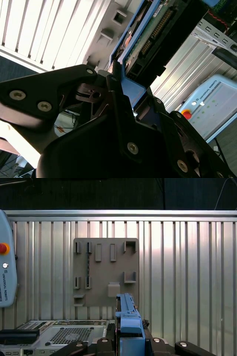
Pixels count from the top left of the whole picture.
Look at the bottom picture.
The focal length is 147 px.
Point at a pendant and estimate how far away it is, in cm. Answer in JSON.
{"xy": [7, 274], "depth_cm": 42.8}
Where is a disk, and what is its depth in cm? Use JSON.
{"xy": [128, 316], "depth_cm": 12.8}
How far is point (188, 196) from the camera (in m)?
1.305
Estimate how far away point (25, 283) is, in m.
0.468
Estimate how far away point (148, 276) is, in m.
0.471
